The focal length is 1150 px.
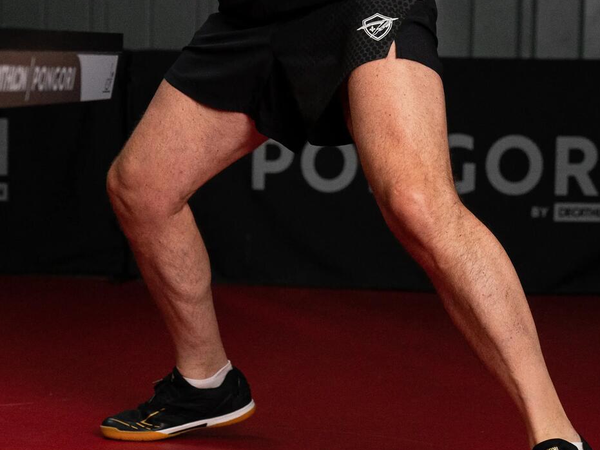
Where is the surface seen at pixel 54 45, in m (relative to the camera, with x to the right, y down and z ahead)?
(-0.32, -0.23, 1.48)

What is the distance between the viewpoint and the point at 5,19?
6543mm

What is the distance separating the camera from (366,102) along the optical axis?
7.29ft

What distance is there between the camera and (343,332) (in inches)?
157

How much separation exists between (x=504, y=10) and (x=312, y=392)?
12.0 feet

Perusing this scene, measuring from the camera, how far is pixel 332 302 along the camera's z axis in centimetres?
457

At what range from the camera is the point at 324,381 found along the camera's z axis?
327 cm

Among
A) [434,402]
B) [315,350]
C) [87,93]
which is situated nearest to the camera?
[87,93]

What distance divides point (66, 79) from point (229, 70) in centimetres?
96

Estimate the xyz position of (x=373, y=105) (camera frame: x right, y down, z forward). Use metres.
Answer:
(0.14, -0.23, 2.21)

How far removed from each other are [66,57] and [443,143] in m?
0.91

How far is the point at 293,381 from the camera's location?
10.7ft

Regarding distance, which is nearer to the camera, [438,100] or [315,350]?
[438,100]

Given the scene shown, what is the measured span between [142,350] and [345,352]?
643 millimetres

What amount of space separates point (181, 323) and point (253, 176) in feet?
7.14

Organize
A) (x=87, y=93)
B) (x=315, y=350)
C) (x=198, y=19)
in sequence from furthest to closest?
(x=198, y=19), (x=315, y=350), (x=87, y=93)

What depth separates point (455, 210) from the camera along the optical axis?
2151mm

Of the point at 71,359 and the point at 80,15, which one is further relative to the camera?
the point at 80,15

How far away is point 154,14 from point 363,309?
8.94ft

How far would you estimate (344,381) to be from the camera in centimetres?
328

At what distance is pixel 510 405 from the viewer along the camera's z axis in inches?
121

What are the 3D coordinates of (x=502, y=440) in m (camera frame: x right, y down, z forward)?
(0.47, 0.50, 2.75)

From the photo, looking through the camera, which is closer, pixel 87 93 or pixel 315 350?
pixel 87 93
